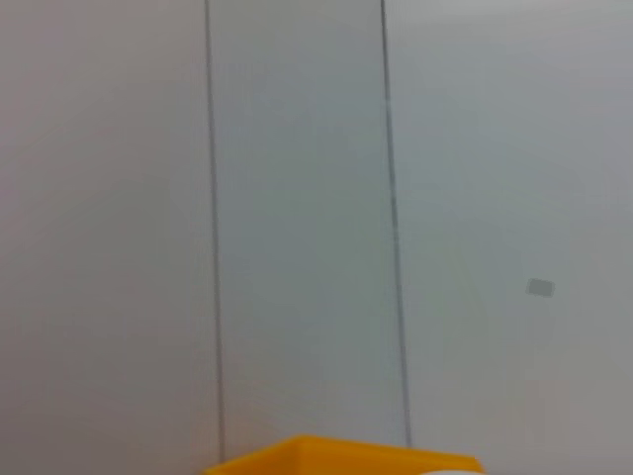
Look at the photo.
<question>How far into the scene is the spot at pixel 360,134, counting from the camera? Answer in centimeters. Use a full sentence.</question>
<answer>From where the picture was taken, the spot at pixel 360,134 is about 83.2 centimeters away.</answer>
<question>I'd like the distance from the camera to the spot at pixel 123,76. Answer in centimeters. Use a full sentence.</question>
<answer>The camera is separated from the spot at pixel 123,76 by 49.4 centimeters.</answer>
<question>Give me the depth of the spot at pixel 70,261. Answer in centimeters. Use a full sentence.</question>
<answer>The camera is separated from the spot at pixel 70,261 by 43.8 centimeters.</answer>
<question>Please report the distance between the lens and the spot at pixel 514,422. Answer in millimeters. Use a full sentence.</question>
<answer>In camera coordinates, the spot at pixel 514,422 has a depth of 805 millimeters.</answer>
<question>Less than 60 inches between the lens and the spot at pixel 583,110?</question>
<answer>Yep</answer>
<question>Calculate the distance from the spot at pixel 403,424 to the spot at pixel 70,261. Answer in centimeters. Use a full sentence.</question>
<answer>The spot at pixel 70,261 lies at a distance from the spot at pixel 403,424 of about 58.7 centimeters.</answer>
